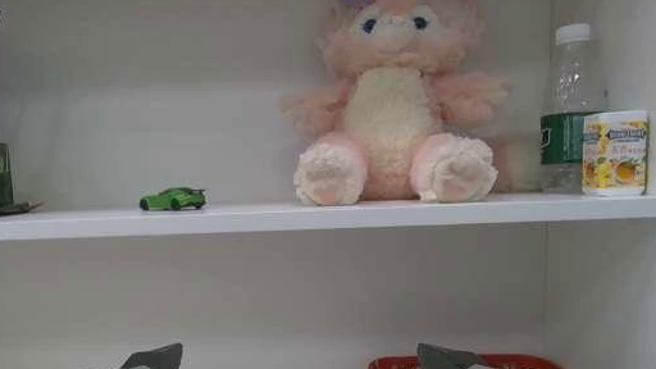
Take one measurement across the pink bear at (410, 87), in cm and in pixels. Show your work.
Actual size ~ 21.4 cm
Edge pixels: (311, 91), (507, 85)
Size in the image = sqrt((507 - 311)**2 + (91 - 85)**2) = 196 px
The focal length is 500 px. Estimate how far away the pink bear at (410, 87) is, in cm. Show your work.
Depth = focal length * actual size / size in the image = 500 * 21.4 / 196 = 54.6 cm
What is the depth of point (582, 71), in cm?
53.0
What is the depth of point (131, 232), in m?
0.481
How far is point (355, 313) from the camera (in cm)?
71.5
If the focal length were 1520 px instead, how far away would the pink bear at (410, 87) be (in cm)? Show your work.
Depth = focal length * actual size / size in the image = 1520 * 21.4 / 196 = 166.0 cm
